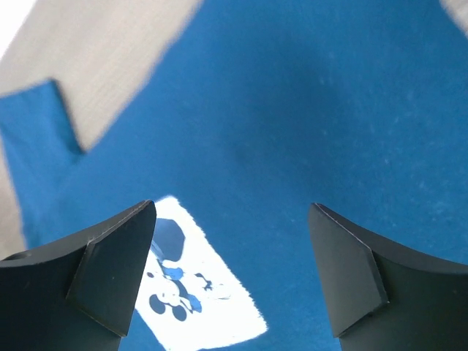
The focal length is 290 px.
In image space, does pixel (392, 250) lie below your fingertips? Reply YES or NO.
YES
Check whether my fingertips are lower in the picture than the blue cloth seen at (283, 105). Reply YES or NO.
YES
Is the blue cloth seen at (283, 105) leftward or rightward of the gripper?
right
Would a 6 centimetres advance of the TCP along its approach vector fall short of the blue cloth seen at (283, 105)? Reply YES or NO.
YES
